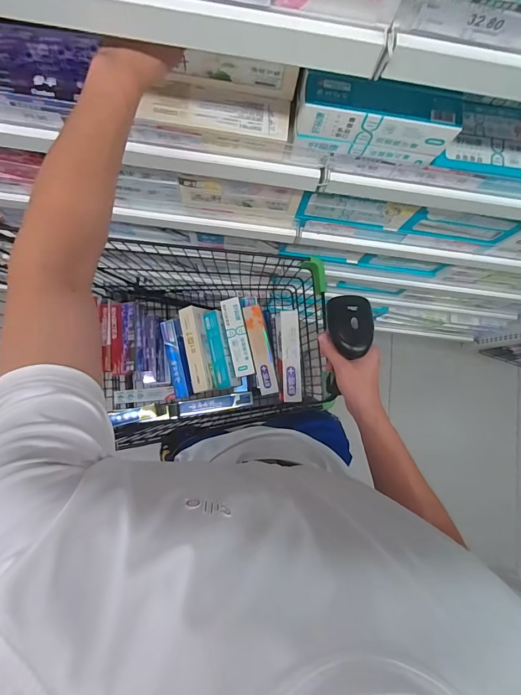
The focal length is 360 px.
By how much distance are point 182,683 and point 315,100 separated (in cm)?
56.3

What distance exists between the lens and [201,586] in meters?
0.189

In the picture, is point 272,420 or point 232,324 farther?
point 232,324

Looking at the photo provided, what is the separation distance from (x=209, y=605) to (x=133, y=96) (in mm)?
465

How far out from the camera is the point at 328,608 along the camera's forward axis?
0.645 feet

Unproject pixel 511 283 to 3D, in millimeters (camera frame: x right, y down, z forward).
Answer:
(682, -173, 979)

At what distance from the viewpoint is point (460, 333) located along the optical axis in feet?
4.793

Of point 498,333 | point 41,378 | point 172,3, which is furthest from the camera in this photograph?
point 498,333

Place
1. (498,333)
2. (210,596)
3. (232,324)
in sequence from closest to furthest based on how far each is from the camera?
(210,596) < (232,324) < (498,333)

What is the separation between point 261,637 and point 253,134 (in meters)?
0.564

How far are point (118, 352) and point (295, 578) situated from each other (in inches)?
35.69

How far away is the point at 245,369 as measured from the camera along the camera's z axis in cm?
93.6

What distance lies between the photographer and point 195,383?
36.82 inches

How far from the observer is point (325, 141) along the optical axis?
0.516 m

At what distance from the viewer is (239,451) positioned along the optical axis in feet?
1.802

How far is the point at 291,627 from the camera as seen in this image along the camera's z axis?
181mm

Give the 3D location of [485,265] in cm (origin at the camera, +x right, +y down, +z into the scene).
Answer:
(53.8, -19.5, 86.1)

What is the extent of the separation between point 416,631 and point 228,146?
0.583 metres

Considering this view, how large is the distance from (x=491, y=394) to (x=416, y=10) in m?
1.585

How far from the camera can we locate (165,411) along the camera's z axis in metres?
0.977

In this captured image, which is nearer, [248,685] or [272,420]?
[248,685]

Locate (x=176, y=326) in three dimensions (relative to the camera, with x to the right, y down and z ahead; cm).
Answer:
(-23.3, -5.9, 100.4)

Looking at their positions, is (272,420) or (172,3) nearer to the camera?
(172,3)
